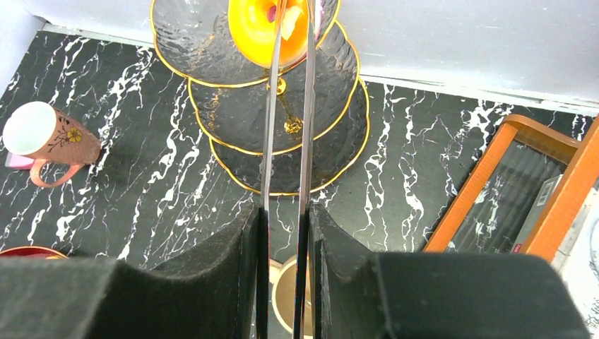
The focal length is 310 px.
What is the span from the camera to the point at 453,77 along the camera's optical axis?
452 millimetres

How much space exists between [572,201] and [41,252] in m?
0.673

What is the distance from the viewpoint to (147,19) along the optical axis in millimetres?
528

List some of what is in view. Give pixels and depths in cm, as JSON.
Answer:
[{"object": "orange donut", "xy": [251, 28], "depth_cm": 20.3}]

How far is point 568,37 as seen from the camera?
0.341 metres

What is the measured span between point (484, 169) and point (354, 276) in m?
0.424

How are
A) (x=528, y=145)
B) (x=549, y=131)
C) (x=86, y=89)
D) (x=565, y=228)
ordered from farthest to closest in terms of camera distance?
(x=86, y=89) > (x=528, y=145) > (x=549, y=131) > (x=565, y=228)

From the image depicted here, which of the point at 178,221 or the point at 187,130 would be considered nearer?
the point at 178,221

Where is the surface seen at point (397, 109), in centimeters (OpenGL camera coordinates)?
(14.7, 9.6, -46.2)

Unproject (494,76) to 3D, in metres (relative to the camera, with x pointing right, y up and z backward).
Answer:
(0.276, 0.136, -0.429)

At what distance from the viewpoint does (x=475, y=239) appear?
1.292 feet

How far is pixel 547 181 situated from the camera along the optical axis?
0.382 meters

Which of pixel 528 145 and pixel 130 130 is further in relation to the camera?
pixel 130 130

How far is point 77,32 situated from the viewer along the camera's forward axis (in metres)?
0.606

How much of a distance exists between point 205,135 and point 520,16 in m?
0.444

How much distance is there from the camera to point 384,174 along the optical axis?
439mm

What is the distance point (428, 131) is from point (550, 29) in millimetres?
173

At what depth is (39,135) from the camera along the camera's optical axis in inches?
16.70
